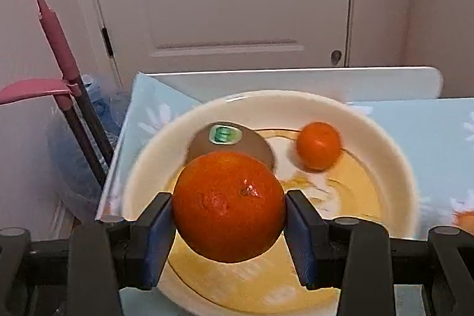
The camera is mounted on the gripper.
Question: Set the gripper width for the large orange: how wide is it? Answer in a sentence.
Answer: The real-world width of the large orange is close to 34 mm.

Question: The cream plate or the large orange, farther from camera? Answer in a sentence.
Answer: Seen from the camera, of the cream plate and the large orange the further one is the cream plate.

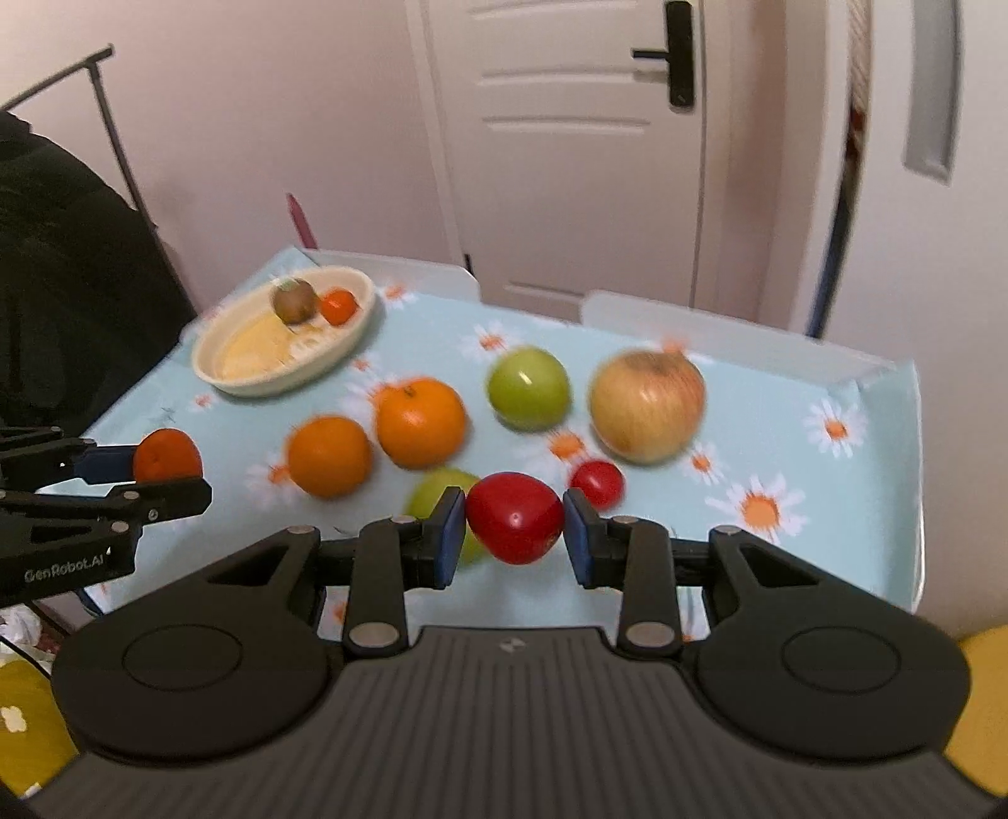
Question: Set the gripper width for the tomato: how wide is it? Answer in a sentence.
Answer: The real-world width of the tomato is close to 29 mm.

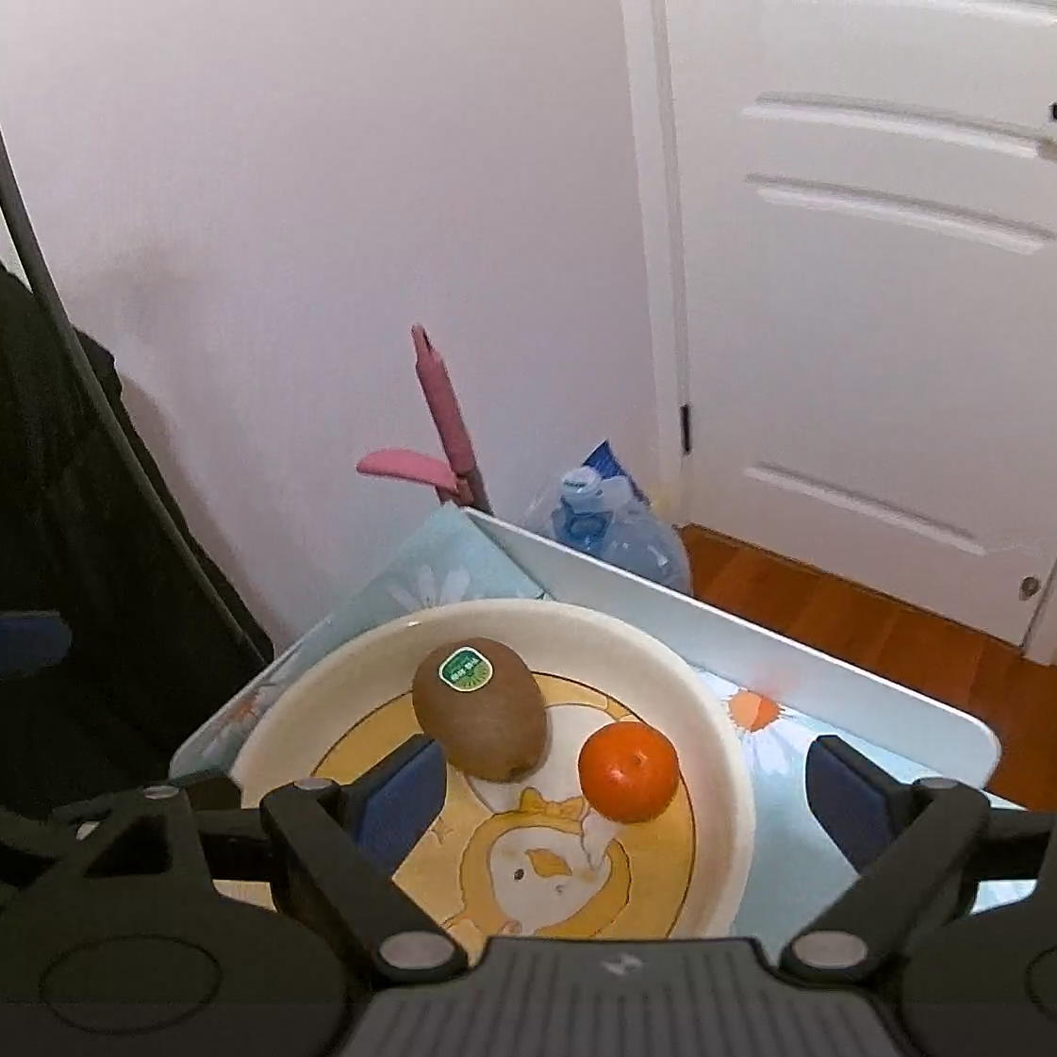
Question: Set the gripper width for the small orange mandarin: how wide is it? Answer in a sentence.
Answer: The real-world width of the small orange mandarin is close to 37 mm.

